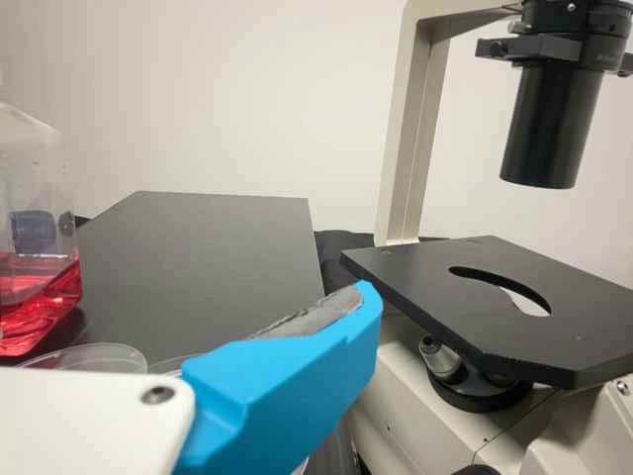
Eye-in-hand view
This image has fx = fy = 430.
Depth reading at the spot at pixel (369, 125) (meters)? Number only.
1.052
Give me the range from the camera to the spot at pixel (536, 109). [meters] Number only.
0.274
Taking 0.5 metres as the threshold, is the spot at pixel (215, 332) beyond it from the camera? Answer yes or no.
no
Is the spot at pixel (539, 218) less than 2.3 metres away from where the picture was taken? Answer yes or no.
yes
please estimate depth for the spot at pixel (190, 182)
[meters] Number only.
1.095
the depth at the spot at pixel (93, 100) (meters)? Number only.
1.033
